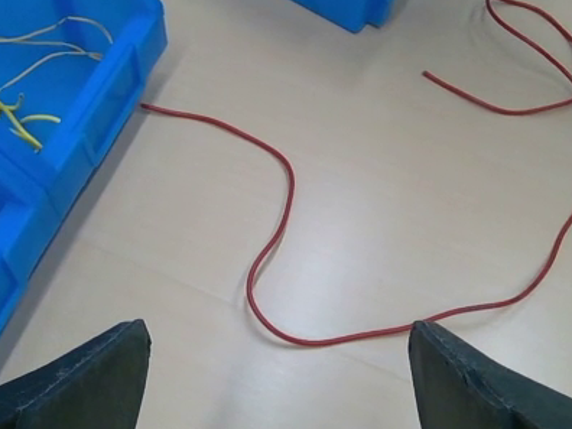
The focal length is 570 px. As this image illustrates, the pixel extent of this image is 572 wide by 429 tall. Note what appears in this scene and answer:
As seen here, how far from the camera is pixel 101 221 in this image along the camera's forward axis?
35.2 cm

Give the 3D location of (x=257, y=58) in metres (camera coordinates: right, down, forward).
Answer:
(-0.021, -0.115, 0.435)

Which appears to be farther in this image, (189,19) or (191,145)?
(189,19)

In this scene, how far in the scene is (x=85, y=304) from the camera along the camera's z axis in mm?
323

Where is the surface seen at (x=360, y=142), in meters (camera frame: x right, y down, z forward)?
(0.052, -0.050, 0.399)

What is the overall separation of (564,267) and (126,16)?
0.325 meters

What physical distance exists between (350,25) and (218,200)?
187 mm

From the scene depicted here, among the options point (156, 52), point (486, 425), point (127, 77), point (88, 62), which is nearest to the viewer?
point (486, 425)

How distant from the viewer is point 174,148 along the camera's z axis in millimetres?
386

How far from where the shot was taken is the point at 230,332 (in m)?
0.319

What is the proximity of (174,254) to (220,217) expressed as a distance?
0.038 metres

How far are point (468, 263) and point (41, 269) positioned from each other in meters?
0.260

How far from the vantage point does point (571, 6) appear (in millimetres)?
496

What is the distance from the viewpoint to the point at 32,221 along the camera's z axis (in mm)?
291

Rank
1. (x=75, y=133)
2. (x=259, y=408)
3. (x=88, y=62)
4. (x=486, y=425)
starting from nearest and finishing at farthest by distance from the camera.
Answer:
(x=486, y=425), (x=259, y=408), (x=75, y=133), (x=88, y=62)

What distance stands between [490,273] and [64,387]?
30.4 centimetres

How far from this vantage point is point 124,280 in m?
0.332

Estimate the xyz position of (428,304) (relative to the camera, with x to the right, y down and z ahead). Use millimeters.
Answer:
(86, 54, 337)

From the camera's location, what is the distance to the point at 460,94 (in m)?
0.429

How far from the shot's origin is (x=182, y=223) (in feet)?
1.166

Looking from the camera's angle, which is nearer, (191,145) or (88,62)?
(191,145)

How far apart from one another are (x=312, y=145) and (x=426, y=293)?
0.423 ft

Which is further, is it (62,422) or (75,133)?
(75,133)
